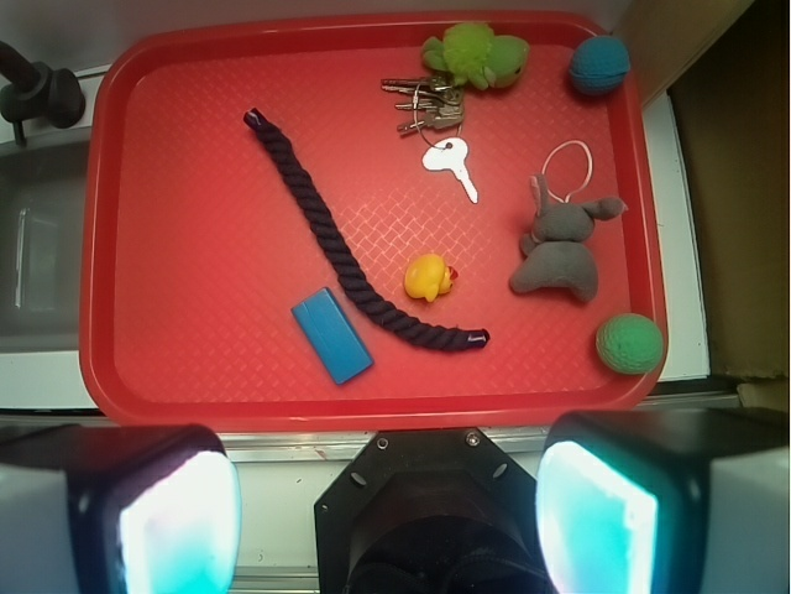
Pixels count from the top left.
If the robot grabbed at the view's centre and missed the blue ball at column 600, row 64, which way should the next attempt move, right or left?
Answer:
Right
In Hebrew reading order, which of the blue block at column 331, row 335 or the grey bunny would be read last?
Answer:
The blue block
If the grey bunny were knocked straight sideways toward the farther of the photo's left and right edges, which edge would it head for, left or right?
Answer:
Left
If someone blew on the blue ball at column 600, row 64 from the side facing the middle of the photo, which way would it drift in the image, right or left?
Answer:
Right
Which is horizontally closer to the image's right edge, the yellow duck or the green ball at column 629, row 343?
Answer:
The green ball
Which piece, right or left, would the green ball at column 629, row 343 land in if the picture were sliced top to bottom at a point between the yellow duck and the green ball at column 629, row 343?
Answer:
Right
